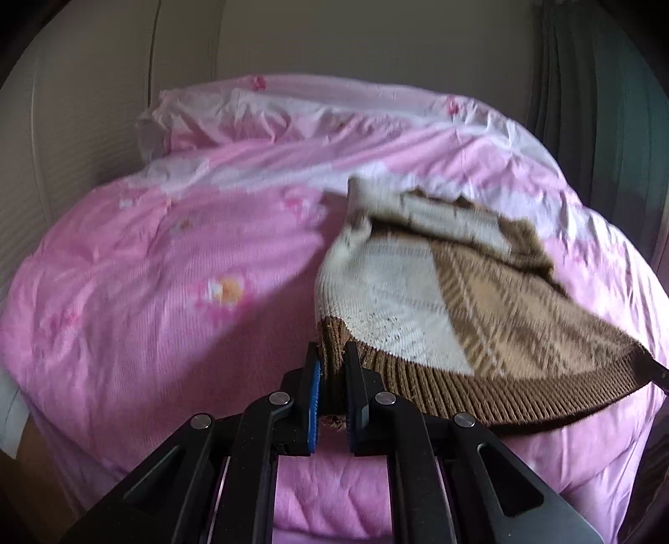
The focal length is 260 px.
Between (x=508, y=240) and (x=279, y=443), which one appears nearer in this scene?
(x=279, y=443)

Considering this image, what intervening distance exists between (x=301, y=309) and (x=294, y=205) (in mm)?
213

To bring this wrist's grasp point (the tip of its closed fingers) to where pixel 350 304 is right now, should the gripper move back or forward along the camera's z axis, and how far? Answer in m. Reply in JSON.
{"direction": "forward", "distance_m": 0.072}

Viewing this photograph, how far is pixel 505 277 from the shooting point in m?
0.28

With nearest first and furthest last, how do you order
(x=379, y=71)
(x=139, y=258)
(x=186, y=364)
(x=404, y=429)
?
(x=404, y=429) → (x=186, y=364) → (x=139, y=258) → (x=379, y=71)

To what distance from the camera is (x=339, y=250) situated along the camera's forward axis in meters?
0.27

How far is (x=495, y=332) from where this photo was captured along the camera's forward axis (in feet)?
0.67

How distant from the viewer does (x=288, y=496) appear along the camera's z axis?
0.12m

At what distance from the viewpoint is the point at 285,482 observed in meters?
0.12

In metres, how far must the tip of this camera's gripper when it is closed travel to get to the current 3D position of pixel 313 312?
0.09

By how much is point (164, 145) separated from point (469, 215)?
0.83m

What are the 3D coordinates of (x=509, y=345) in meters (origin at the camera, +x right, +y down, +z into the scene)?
(0.166, 0.058, 0.192)

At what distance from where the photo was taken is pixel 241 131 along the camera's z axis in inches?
23.21

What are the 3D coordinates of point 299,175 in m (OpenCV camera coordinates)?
(-0.060, -0.204, 0.455)

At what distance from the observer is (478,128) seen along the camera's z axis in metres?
0.60

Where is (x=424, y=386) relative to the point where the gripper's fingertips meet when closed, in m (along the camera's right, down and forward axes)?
(0.057, 0.028, 0.010)

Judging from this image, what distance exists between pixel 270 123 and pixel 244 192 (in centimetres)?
34.6

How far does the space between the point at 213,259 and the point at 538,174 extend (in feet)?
2.82

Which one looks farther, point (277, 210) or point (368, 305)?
point (277, 210)

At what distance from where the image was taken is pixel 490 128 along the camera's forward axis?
60.2cm

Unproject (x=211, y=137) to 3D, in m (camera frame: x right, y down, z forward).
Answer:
(-0.339, -0.412, 0.584)

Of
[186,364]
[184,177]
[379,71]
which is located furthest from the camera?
[379,71]

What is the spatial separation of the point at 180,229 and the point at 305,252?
0.19 m

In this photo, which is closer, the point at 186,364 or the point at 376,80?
the point at 186,364

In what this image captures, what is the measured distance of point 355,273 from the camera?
0.791 ft

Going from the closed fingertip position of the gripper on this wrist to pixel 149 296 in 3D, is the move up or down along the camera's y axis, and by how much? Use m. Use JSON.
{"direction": "up", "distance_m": 0.022}

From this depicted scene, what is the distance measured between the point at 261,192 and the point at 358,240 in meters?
0.21
